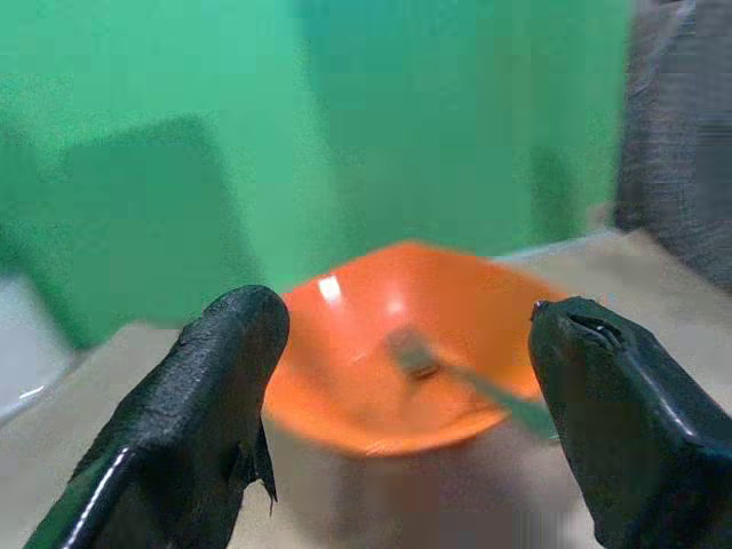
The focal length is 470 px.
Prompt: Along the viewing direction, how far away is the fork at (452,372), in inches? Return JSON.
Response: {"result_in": 12.3}

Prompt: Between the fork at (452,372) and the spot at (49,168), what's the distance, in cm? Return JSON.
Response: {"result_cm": 34.2}

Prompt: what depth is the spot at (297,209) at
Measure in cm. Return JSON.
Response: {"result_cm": 40.2}

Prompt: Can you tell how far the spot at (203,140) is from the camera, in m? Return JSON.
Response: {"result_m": 0.367}

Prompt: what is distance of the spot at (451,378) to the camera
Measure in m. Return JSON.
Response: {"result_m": 0.308}

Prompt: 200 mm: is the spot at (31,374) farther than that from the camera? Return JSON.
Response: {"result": true}

